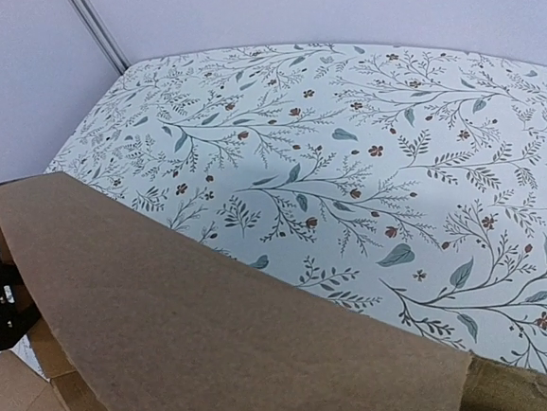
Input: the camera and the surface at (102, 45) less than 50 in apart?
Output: yes
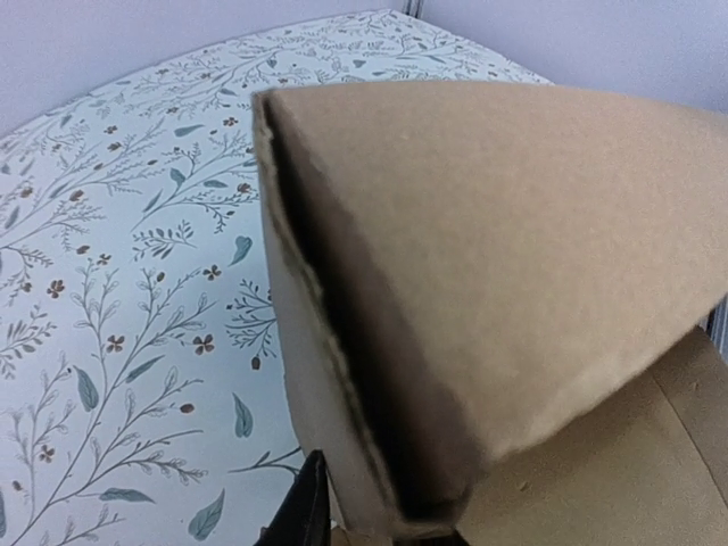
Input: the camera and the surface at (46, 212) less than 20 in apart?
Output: yes
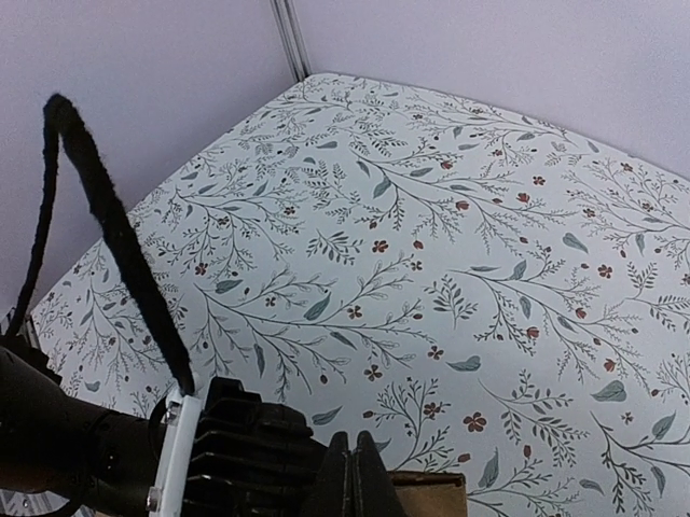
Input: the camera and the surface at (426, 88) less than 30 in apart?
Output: yes
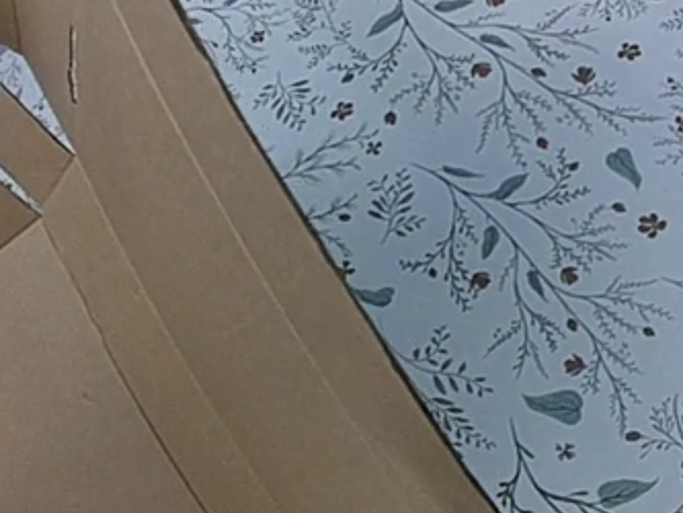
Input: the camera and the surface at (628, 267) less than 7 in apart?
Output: no
